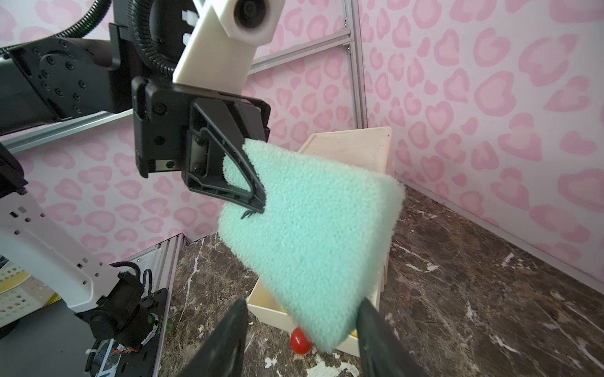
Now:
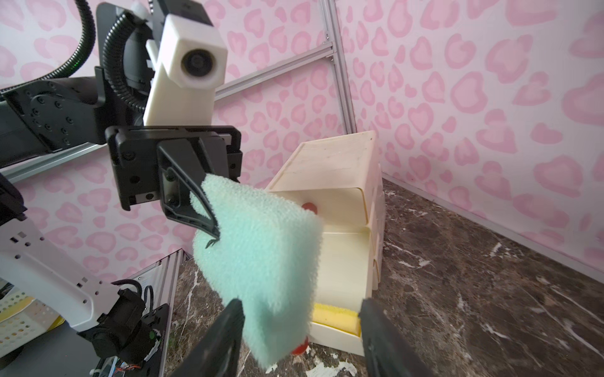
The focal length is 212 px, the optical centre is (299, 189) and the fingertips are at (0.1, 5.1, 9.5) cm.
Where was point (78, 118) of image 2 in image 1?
[91, 82]
